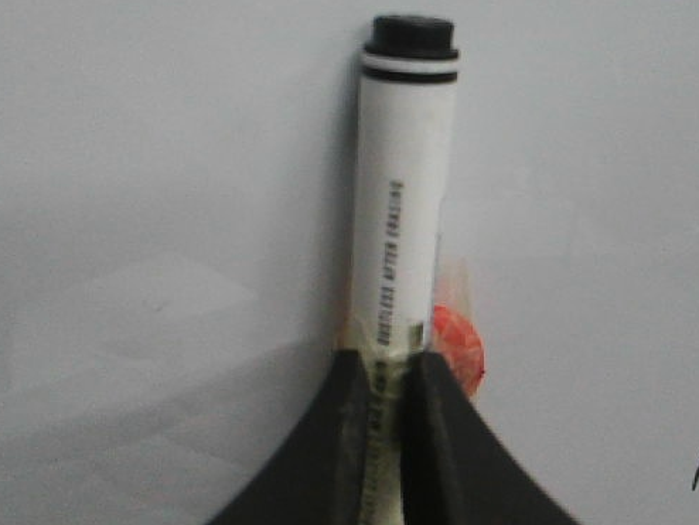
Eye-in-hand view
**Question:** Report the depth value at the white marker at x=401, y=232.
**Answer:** 96 millimeters

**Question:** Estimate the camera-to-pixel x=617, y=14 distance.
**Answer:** 122 millimeters

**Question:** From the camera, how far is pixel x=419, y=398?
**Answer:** 99 millimeters

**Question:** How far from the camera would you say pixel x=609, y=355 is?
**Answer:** 170 millimeters

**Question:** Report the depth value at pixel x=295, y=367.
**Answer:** 134 millimeters

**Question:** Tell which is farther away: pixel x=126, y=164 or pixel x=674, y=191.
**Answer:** Pixel x=674, y=191

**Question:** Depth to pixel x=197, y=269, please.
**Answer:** 116 millimeters

